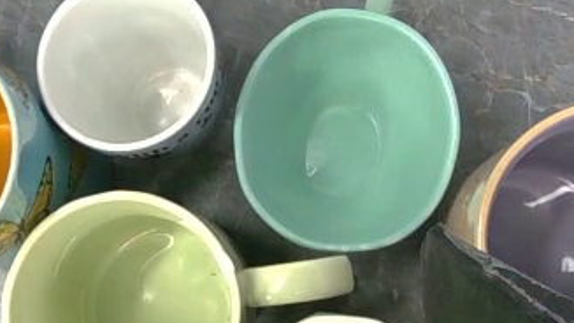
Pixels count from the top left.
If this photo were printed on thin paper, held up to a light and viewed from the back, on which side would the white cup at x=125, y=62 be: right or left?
right
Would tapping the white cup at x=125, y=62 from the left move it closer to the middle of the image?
yes
